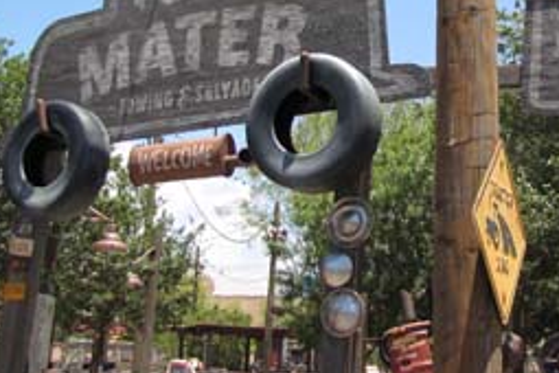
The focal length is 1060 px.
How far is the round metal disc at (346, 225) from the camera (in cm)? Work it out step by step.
Opposite edges: (348, 198), (348, 247)
True size ≈ 30.8 cm
Size in the image = 247 − 198 = 49 px
Distance from the camera = focal length × true size / size in the image = 1060 × 30.8 / 49 = 666.3 cm
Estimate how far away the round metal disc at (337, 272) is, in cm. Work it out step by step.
Opposite edges: (336, 252), (336, 288)
True size ≈ 22.8 cm
Size in the image = 288 − 252 = 36 px
Distance from the camera = focal length × true size / size in the image = 1060 × 22.8 / 36 = 671.3 cm
